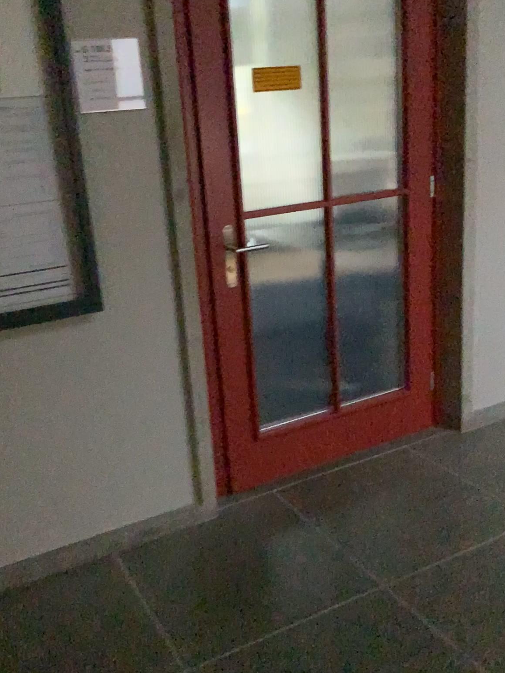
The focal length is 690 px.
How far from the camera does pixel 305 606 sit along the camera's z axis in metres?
2.15

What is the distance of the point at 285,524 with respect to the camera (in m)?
2.59

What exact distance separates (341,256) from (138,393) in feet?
6.20

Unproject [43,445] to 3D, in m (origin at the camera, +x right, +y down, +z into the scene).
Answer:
(-0.70, 0.36, 2.30)

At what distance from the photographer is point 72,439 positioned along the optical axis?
2.35 metres

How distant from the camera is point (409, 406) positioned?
316 cm

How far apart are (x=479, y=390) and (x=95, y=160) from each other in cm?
204

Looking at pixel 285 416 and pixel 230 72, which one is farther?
pixel 285 416

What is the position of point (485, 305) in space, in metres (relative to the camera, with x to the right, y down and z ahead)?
(1.02, -0.14, 3.08)

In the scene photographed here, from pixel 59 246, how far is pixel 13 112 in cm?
43

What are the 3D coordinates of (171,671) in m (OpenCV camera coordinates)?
(-0.22, 0.91, 1.93)

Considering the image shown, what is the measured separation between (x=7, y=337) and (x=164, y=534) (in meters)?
0.92

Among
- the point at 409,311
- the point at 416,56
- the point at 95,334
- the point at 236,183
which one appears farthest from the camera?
the point at 409,311

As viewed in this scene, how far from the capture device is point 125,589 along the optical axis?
2.26 meters

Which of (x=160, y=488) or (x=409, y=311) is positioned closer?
(x=160, y=488)

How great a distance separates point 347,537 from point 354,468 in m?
0.49

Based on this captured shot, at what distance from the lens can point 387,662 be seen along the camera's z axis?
1.92m

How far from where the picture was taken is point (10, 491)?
90.0 inches

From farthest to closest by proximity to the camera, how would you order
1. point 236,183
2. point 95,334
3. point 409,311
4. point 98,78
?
point 409,311, point 236,183, point 95,334, point 98,78

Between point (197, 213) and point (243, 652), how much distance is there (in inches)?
54.0

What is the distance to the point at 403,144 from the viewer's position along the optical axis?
2.90 metres

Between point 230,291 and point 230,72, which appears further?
point 230,291

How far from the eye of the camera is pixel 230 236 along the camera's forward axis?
2.54 metres
